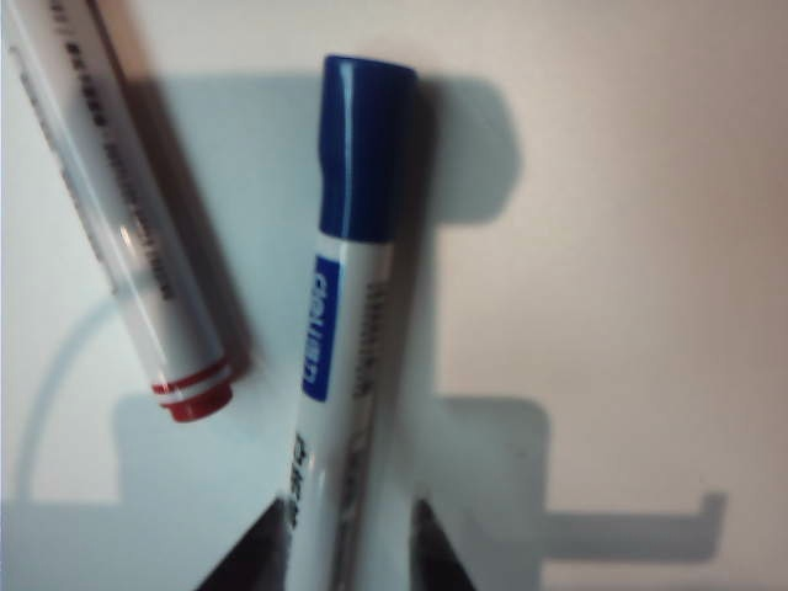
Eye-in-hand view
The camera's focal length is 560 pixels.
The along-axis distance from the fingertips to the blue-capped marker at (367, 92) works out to 0.04 m.
